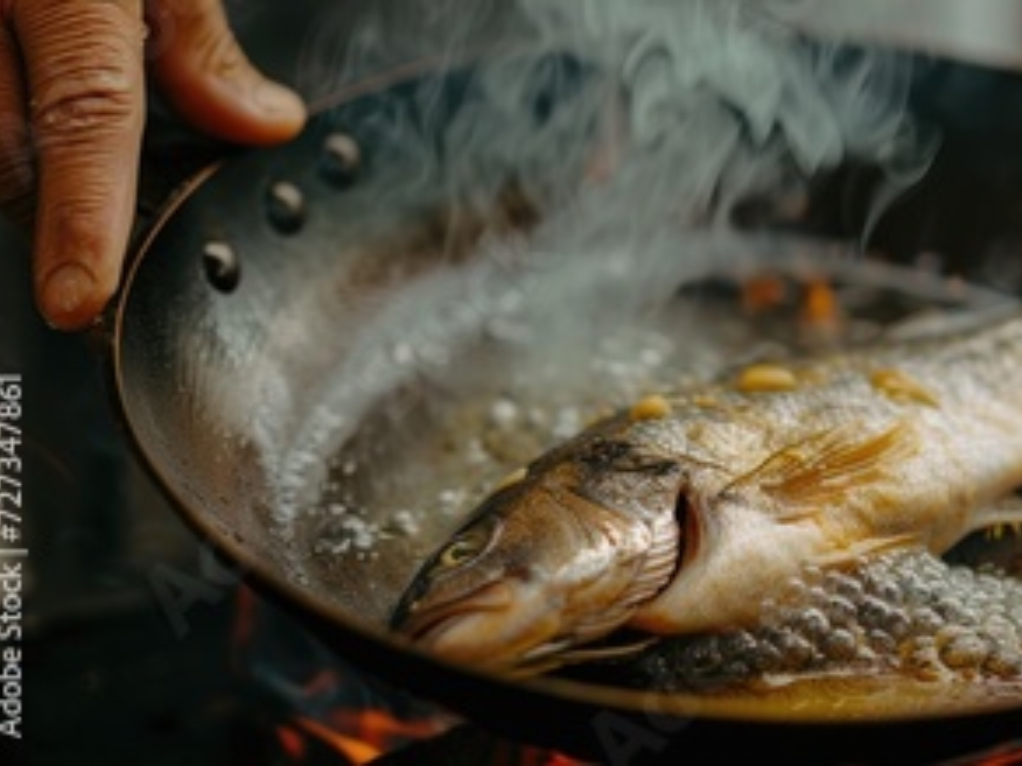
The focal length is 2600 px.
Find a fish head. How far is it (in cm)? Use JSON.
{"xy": [544, 568], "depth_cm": 63.6}
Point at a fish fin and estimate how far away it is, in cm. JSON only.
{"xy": [827, 466], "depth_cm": 70.4}
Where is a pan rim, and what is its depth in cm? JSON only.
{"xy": [764, 711], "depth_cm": 55.9}
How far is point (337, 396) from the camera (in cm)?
76.4
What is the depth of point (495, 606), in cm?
62.1
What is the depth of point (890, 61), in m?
0.86
